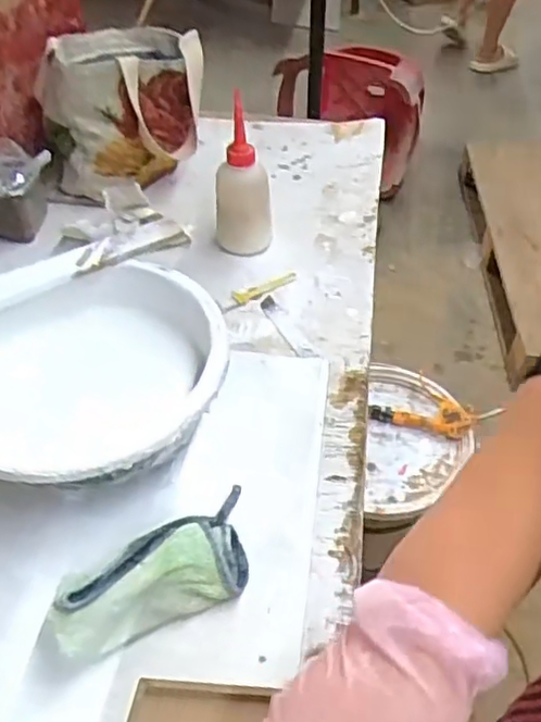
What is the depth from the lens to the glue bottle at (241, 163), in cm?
71.9
